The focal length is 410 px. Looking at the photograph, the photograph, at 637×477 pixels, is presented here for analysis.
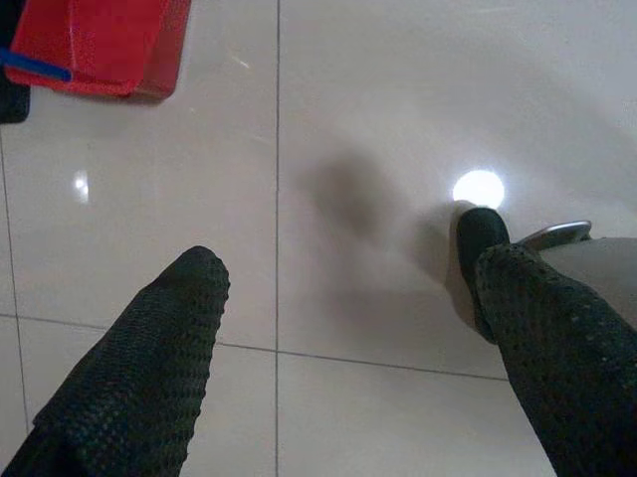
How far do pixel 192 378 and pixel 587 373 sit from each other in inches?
2.54

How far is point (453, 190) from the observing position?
1.838 ft

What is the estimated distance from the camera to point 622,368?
0.189 feet

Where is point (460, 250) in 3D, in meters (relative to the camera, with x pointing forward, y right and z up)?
(0.561, 0.194, -0.016)

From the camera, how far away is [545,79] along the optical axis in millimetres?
518

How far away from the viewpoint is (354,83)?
56.7 cm

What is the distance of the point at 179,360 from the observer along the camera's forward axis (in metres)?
0.068

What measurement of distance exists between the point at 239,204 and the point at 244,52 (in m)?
0.224

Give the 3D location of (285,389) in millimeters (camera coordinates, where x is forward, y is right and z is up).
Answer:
(653, -57, -241)

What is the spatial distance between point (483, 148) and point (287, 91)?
11.27 inches

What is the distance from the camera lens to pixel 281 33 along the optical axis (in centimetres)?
57.6

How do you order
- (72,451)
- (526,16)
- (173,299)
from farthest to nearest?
(526,16) → (173,299) → (72,451)

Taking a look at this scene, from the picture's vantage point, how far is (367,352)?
61.1 centimetres

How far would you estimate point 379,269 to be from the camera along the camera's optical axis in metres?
0.594

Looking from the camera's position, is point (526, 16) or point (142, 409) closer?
point (142, 409)

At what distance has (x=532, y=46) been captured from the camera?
51.6 centimetres

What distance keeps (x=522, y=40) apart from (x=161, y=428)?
0.608m

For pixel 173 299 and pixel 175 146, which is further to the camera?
pixel 175 146

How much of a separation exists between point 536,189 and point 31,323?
940mm

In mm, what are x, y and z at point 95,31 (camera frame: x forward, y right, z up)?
(627, -349, 324)

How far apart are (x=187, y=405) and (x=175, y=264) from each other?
0.032m

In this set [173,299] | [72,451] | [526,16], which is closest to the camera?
[72,451]
